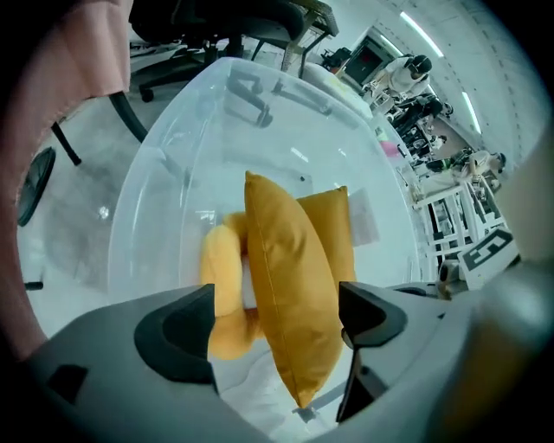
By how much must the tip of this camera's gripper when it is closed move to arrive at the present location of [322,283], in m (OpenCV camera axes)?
(0.055, 0.033, 0.060)

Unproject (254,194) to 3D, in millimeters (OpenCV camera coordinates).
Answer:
(-38, -46, 209)

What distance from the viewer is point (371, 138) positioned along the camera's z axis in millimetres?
291

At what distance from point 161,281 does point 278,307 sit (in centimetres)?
31.3

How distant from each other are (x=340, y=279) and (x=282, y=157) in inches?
18.37

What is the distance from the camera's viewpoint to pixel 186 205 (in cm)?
32.0

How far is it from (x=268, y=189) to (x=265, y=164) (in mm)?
288

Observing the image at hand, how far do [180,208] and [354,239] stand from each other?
490mm

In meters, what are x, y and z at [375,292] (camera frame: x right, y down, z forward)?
(0.068, 0.050, 0.072)

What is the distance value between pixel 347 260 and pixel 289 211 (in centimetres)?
21.3

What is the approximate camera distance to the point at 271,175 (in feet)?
1.482

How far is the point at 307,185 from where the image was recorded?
50.8 cm

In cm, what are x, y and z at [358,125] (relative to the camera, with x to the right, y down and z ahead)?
(24.2, -29.1, 30.0)

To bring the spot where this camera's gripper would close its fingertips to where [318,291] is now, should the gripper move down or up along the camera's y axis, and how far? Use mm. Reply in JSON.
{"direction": "down", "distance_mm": 42}

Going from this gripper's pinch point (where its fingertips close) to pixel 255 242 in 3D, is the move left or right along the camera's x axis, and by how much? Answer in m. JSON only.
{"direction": "left", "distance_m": 0.040}

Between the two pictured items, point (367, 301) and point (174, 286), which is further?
point (174, 286)

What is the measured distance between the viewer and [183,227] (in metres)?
0.305

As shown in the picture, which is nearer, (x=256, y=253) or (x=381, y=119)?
(x=256, y=253)

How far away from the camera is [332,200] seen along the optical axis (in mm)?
342

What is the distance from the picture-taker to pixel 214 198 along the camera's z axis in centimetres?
35.4

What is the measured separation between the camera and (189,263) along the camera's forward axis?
0.292 metres

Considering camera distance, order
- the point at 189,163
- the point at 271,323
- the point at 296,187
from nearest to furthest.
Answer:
the point at 271,323, the point at 189,163, the point at 296,187

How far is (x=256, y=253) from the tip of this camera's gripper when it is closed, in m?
0.083

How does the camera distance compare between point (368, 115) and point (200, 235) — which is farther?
point (368, 115)

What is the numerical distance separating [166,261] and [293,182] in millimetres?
474

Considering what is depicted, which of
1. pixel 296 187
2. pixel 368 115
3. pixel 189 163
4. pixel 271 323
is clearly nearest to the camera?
pixel 271 323

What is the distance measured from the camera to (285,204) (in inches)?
8.20
